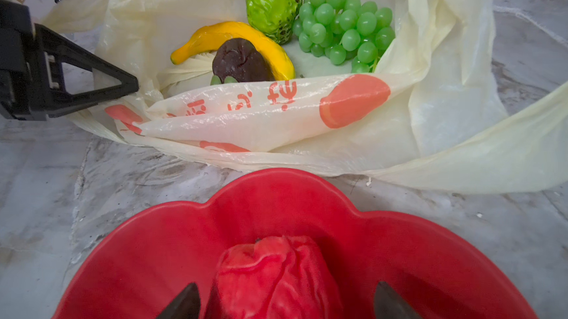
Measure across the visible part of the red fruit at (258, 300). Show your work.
Actual span ≈ 5.3 cm
Endpoints: (208, 300), (341, 300)
Span in pixels = 341 − 208 = 133 px
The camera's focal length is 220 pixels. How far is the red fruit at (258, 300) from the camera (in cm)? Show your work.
Distance = focal length × actual span ÷ span in pixels = 220 × 5.3 ÷ 133 = 8.8 cm
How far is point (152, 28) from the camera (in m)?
0.240
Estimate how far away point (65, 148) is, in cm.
26.2
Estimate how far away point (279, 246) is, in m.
0.096
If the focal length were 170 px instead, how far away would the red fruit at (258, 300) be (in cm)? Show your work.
Distance = focal length × actual span ÷ span in pixels = 170 × 5.3 ÷ 133 = 6.8 cm
